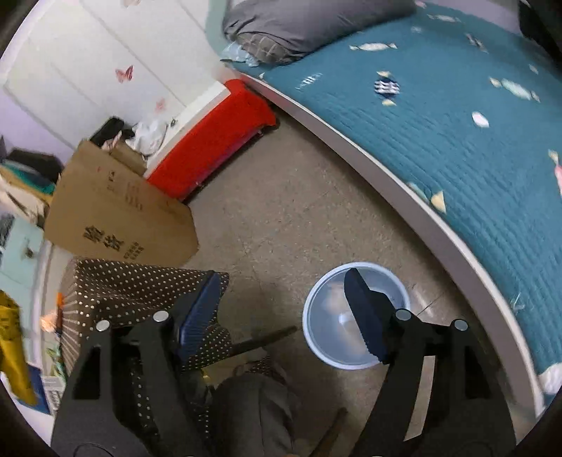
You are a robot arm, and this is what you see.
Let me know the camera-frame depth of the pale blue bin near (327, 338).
Around 0.522 m.
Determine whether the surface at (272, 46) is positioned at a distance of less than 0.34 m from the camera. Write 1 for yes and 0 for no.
0
